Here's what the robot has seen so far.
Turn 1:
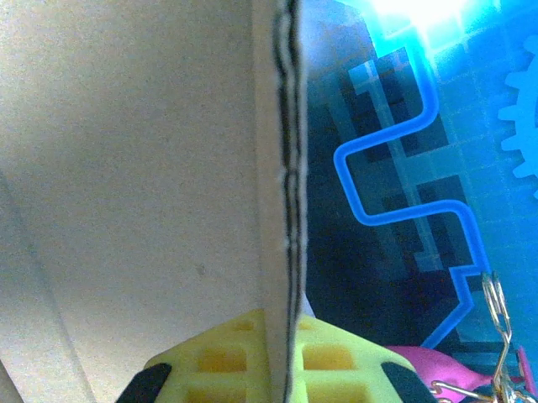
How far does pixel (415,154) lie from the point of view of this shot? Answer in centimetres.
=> 42.8
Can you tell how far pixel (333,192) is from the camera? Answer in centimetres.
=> 50.1
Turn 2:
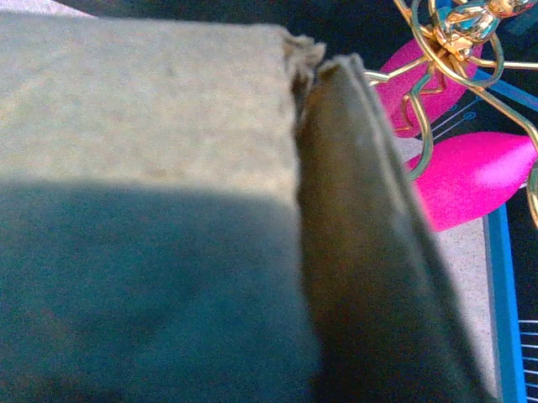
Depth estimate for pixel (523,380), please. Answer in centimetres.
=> 50.1
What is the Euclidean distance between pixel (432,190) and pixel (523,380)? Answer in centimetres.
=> 42.4
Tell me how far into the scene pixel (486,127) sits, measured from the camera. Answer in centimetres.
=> 52.0
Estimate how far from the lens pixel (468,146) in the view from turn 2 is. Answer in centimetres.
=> 28.2
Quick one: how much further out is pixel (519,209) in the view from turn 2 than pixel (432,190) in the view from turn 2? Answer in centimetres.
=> 28.8
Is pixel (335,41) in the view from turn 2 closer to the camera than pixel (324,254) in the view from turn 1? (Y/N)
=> Y
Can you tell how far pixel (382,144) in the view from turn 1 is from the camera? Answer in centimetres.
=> 44.3
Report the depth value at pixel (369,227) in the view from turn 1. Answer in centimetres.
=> 49.7
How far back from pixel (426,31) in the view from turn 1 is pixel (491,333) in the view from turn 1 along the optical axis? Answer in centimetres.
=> 10.3
